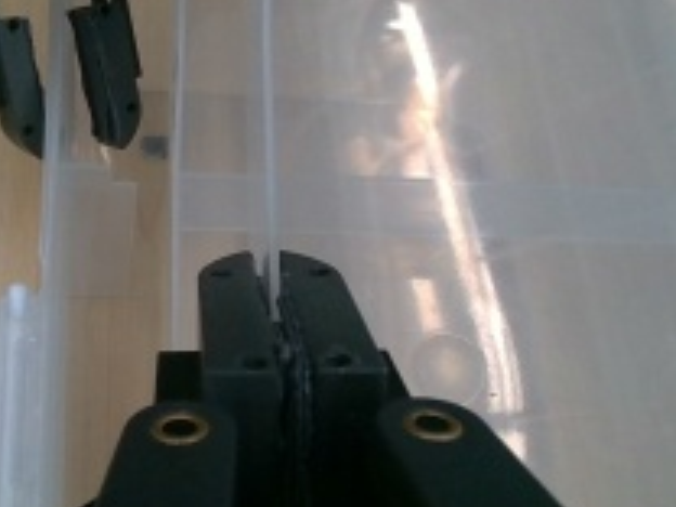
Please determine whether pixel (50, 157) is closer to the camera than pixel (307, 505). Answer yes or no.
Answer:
No.
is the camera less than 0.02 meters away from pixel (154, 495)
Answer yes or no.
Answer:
No.
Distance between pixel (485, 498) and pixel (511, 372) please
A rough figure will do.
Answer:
That's roughly 0.21 meters.
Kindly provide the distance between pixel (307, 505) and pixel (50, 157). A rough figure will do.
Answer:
About 0.13 meters apart.
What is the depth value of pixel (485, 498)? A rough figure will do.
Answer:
0.06 meters.
